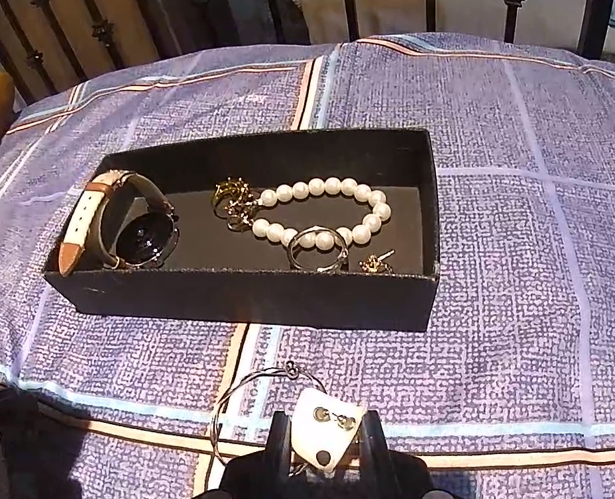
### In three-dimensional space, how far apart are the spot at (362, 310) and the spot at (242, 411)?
roughly 6.9 centimeters

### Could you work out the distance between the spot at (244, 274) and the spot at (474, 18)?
roughly 99.5 centimeters

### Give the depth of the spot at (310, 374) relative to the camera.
roughly 17.4 centimeters

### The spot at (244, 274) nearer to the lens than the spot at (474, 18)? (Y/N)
Y

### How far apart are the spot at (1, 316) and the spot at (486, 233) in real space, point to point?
roughly 31.0 centimeters

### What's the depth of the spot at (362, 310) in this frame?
roughly 17.0 centimeters

